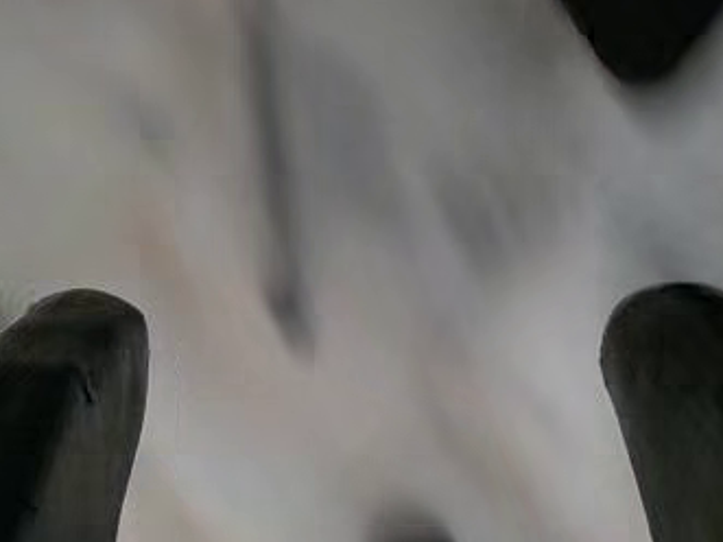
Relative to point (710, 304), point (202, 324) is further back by 0.594 meters.
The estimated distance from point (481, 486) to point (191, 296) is 0.268 meters.
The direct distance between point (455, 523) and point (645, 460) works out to 0.561 meters.
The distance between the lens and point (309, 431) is 0.647 meters.
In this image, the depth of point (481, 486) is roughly 0.638 meters.
